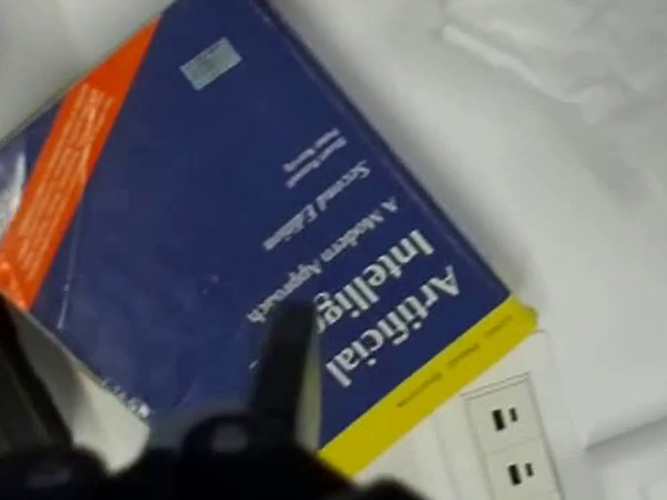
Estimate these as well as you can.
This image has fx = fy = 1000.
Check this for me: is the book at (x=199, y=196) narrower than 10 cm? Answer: No.
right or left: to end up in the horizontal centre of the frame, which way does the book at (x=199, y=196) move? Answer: Right.
